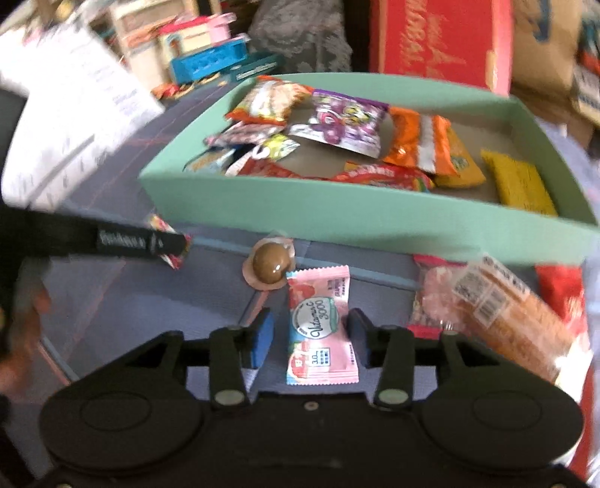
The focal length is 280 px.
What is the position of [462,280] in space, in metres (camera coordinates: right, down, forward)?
(0.088, 0.019, 0.144)

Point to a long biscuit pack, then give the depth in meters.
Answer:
[514, 312], 0.120 meters

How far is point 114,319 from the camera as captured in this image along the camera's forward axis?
0.188m

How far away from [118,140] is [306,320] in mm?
598

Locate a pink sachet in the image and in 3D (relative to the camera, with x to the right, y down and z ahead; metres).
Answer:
[321, 330], at (0.006, 0.043, 0.142)

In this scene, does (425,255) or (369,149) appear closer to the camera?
(425,255)

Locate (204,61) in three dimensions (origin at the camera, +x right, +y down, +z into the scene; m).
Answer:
(-0.352, -0.623, 0.728)

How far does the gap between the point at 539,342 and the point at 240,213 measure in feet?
0.721

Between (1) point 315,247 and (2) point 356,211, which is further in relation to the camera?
(1) point 315,247

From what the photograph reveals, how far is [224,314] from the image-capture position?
18.4 cm

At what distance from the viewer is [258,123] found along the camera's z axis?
30.5cm

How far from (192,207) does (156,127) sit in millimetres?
335

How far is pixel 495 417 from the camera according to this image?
4.1 cm

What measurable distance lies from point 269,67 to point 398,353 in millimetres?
1068

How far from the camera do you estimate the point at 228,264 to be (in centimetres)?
21.1

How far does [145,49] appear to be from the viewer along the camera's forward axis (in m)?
0.640

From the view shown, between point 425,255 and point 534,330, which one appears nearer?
point 534,330

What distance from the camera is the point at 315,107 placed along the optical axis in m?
0.290

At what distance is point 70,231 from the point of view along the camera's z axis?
92 millimetres
